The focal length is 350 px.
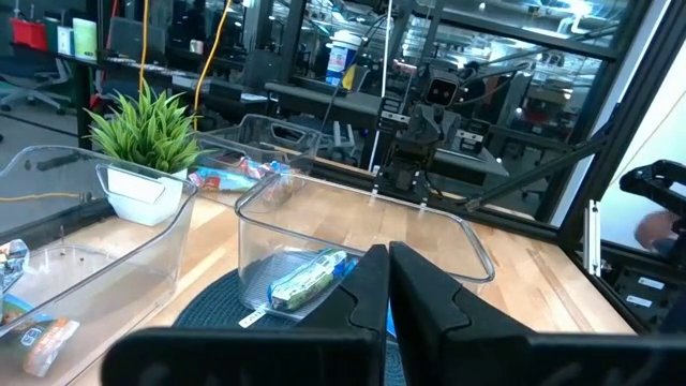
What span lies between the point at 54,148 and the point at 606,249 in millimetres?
901

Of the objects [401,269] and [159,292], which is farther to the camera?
[159,292]

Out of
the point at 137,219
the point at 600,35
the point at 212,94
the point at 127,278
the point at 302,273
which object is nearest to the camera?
the point at 127,278

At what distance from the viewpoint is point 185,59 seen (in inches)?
101.87

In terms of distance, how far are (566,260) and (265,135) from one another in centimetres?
65.2

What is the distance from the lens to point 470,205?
745 millimetres

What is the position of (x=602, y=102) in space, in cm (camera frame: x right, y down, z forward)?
(202.2, -74.4, 270.3)

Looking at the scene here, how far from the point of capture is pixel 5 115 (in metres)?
3.217

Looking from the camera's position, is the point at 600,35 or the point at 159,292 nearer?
the point at 159,292

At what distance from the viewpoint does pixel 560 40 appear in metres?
2.664

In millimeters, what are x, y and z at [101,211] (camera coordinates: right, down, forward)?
(-306, 19, 430)

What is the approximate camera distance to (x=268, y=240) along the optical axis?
0.997ft

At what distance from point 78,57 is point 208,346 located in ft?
9.474

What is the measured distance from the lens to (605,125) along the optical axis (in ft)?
2.214

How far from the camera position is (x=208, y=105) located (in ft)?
6.404

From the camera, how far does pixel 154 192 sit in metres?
0.407

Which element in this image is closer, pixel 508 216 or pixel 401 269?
pixel 401 269

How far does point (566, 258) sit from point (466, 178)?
420 millimetres

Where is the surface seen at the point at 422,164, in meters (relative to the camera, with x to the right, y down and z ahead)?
(0.167, -0.070, 0.756)

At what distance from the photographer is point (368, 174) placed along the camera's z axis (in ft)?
2.855

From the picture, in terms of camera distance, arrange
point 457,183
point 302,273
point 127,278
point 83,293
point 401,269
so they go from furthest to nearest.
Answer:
point 457,183, point 302,273, point 127,278, point 83,293, point 401,269

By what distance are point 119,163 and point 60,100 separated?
455.9 centimetres

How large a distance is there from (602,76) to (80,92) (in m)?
4.101
